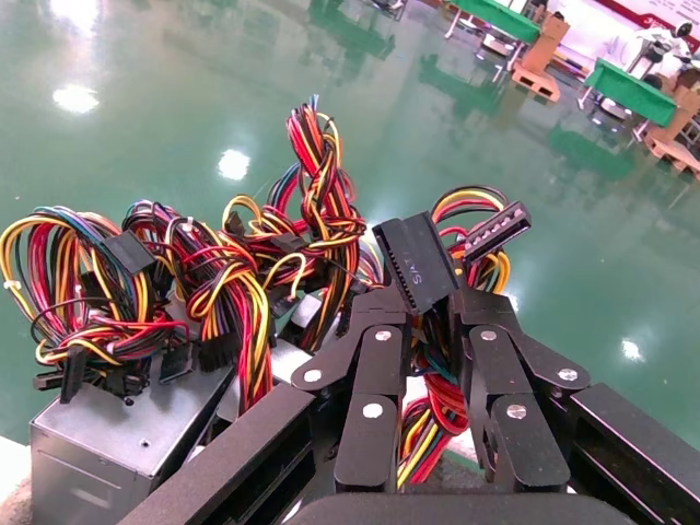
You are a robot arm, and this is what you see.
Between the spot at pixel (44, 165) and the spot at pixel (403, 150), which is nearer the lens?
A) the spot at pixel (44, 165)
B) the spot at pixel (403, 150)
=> A
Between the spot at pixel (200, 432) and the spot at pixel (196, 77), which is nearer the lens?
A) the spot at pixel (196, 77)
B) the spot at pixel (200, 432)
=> B
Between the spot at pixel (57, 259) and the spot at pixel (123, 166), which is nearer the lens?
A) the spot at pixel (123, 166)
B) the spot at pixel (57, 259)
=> B
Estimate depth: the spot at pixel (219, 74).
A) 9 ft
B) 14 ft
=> A
